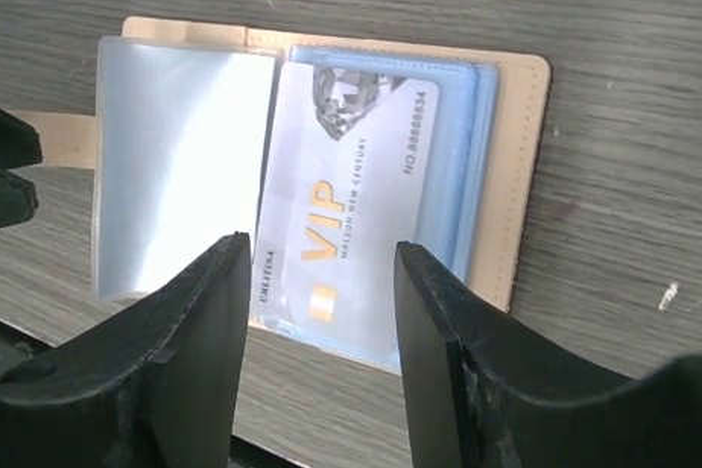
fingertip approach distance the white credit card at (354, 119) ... 6.3 centimeters.
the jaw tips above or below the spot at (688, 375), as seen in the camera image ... Above.
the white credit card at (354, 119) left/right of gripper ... Right.
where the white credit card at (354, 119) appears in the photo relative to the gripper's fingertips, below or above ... Above.
